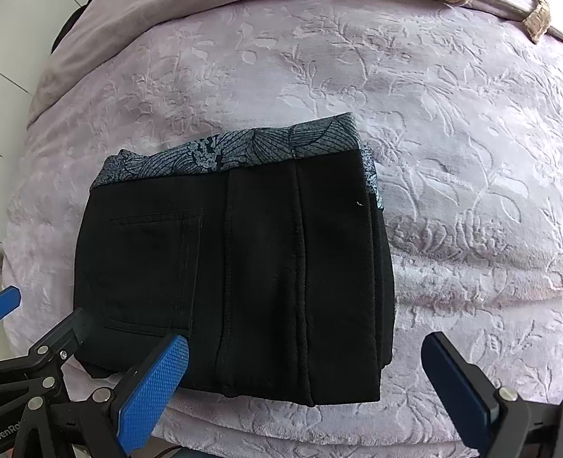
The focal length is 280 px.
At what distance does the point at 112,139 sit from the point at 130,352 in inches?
11.83

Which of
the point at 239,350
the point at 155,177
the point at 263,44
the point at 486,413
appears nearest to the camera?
the point at 486,413

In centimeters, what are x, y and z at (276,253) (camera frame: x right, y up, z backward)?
(-0.3, -1.7, -19.1)

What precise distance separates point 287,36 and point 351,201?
281mm

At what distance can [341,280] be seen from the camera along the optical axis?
17.3 cm

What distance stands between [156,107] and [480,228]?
1.329 ft

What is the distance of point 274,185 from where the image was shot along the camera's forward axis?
0.674ft

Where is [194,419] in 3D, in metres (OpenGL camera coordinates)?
(-0.094, -0.190, -0.223)

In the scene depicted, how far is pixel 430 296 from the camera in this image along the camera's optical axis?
21.6cm

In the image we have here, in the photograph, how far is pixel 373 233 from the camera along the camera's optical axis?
180 millimetres

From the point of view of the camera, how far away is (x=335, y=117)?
0.639 feet

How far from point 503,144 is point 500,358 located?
0.783 ft

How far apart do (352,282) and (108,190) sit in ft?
0.857

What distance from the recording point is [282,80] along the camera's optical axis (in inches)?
11.81

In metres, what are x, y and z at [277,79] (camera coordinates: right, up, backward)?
(-0.008, 0.181, -0.301)

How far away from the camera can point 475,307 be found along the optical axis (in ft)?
0.671

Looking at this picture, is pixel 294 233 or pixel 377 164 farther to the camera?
pixel 377 164

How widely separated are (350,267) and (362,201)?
45 millimetres

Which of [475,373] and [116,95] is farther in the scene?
[116,95]

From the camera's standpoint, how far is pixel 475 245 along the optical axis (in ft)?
0.692

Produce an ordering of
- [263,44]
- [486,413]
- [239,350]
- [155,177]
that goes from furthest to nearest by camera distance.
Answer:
1. [263,44]
2. [155,177]
3. [239,350]
4. [486,413]

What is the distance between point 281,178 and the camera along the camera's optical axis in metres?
0.205

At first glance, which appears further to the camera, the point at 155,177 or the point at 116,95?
the point at 116,95
